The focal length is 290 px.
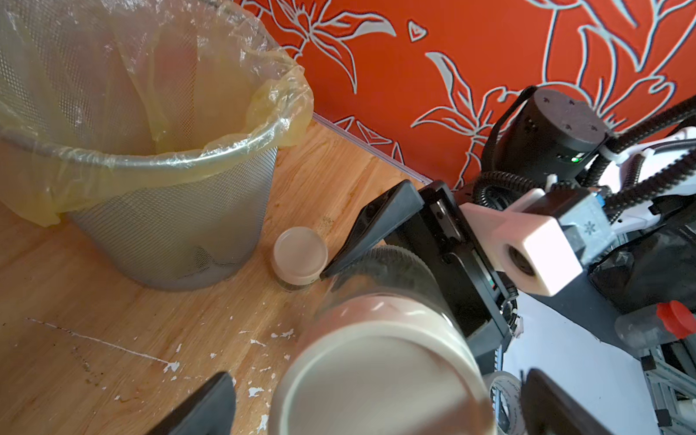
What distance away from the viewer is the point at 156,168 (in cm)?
23.3

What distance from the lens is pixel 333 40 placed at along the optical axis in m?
0.691

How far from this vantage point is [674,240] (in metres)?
0.567

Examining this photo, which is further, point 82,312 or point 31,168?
point 82,312

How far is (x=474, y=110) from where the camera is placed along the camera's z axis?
654 mm

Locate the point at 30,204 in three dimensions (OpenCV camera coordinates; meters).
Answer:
(-0.232, -0.009, 0.240)

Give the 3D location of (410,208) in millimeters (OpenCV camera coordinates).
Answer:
(45, -6, 204)

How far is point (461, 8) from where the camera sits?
542 mm

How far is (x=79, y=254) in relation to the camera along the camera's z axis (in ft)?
1.459

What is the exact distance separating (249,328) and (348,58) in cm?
58.7

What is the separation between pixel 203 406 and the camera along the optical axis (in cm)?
8.4

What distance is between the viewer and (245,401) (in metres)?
0.398

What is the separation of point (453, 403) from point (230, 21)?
41.2cm

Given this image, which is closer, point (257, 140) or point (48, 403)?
point (257, 140)

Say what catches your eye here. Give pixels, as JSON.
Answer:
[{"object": "jar", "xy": [382, 418]}]

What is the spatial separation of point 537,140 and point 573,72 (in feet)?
1.535

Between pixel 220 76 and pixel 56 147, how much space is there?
0.218 m

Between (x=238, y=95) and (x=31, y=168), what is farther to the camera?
(x=238, y=95)
